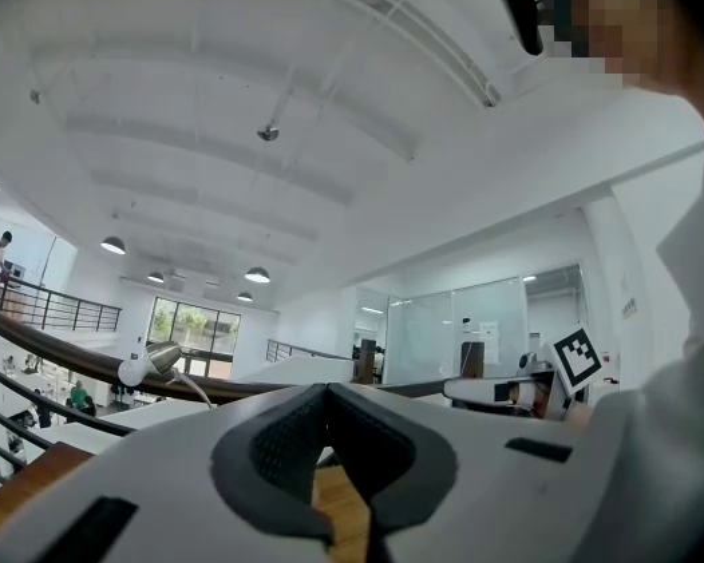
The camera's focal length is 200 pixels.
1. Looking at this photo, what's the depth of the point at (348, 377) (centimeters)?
213.7cm
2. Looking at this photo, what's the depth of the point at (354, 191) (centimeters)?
317.9cm
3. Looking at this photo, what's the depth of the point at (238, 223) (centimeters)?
370.9cm
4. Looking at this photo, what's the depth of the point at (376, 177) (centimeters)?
285.5cm
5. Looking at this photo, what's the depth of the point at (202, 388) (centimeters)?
44.2cm
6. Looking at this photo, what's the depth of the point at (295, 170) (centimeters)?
273.4cm
